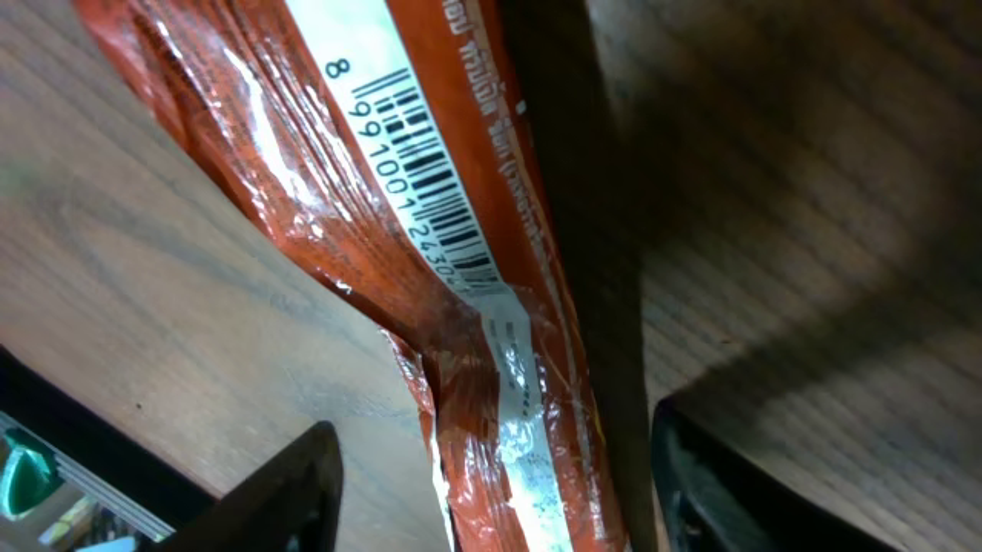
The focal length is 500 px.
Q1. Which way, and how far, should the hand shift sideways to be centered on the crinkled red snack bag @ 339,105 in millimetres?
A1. left 17

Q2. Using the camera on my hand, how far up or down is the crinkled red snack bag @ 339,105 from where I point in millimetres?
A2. up 65

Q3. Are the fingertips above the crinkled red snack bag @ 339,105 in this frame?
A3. no

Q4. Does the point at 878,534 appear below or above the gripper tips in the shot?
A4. below

